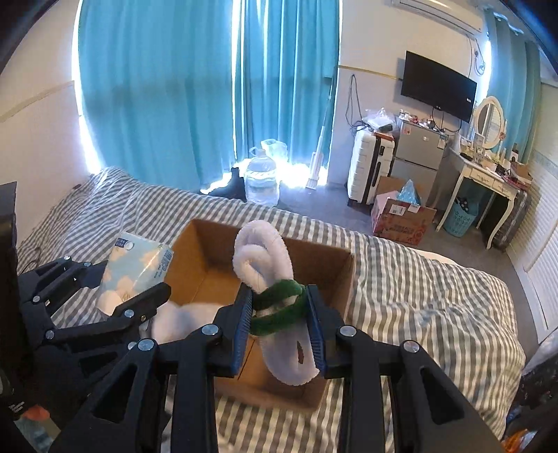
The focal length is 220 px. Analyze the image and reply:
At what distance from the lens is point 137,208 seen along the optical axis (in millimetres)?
471

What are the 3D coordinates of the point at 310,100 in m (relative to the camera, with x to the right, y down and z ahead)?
(0.304, -1.252, 1.716)

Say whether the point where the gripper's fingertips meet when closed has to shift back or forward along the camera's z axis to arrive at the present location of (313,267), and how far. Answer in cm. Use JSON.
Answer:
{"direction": "forward", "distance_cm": 15.2}

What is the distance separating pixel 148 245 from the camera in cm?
15.3

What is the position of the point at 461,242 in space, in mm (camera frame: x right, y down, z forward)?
(1663, 79, 1430)

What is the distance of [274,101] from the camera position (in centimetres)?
181.0

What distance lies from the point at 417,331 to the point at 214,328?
29.9cm

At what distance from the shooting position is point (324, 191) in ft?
6.419

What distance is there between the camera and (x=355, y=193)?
1.677m

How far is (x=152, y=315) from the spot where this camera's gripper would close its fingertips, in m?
0.096

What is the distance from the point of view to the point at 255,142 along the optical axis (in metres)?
2.129

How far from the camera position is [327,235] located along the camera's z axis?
0.413m

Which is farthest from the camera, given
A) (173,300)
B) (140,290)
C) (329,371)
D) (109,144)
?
(109,144)

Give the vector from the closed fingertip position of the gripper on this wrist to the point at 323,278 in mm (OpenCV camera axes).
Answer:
(61, 26, 162)

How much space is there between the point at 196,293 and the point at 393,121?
66.71 inches

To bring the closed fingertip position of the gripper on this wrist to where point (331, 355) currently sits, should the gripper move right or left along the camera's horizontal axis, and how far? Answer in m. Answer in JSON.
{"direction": "right", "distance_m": 0.018}

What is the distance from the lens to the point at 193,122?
4.418 ft

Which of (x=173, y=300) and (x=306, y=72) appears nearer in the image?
(x=173, y=300)

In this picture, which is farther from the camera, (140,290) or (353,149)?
(353,149)

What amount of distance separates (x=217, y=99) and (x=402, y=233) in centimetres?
181.3

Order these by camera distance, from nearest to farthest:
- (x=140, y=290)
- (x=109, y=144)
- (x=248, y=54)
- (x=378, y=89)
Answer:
1. (x=140, y=290)
2. (x=109, y=144)
3. (x=378, y=89)
4. (x=248, y=54)

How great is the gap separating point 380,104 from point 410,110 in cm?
28.1

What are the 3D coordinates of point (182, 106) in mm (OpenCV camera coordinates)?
(-661, -877, 1181)

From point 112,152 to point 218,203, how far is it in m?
0.893

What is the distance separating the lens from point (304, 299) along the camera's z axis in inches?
4.24

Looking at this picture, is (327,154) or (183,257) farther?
(327,154)

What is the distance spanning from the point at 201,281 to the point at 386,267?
33.2 cm
